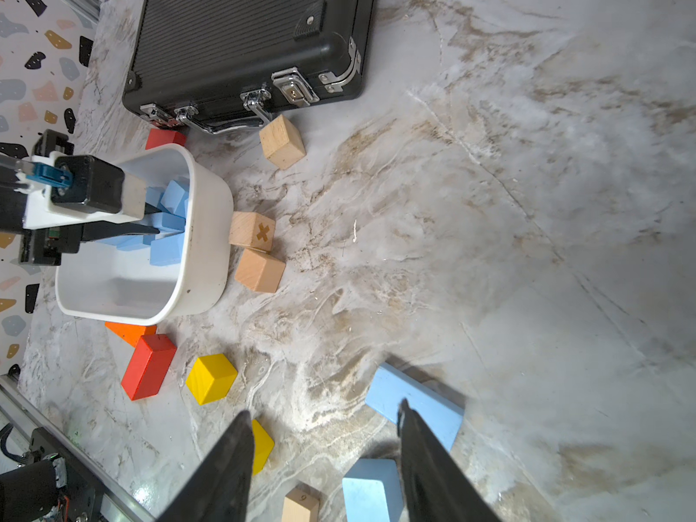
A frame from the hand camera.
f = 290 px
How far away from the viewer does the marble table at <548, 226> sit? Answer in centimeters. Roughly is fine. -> 20 cm.
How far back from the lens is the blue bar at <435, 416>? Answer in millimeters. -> 194 mm.
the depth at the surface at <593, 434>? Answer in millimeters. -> 176 mm.
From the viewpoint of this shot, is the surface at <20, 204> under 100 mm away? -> No.
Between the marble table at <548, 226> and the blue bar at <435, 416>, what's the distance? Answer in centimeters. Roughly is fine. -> 14 cm.
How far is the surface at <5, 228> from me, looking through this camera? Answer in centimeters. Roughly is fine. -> 21 cm.
